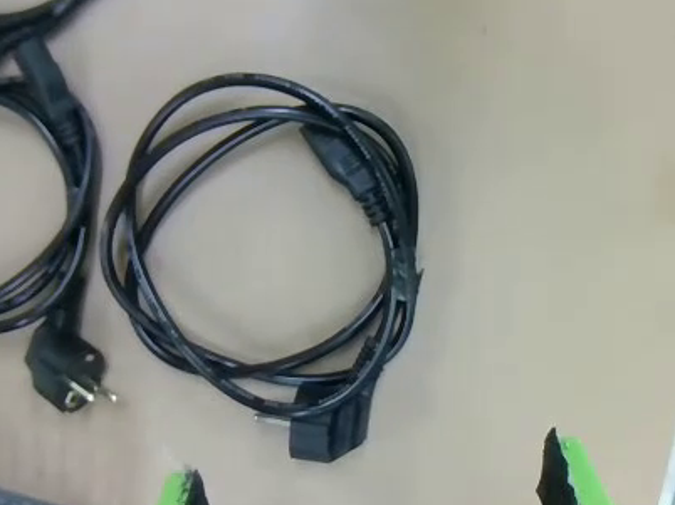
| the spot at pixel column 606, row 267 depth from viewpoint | 29.9 cm |
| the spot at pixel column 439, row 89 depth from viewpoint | 30.0 cm |
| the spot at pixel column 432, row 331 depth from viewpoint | 30.2 cm |
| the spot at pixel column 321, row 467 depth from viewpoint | 30.5 cm |
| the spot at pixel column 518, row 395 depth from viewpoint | 30.2 cm |
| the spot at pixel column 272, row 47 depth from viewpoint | 30.1 cm |
